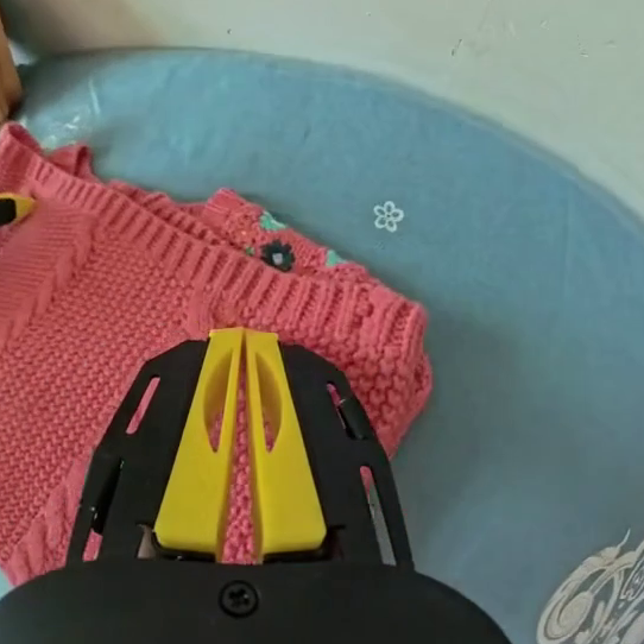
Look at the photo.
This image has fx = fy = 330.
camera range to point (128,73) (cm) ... 28.1
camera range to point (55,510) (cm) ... 14.9
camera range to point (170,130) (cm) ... 25.4
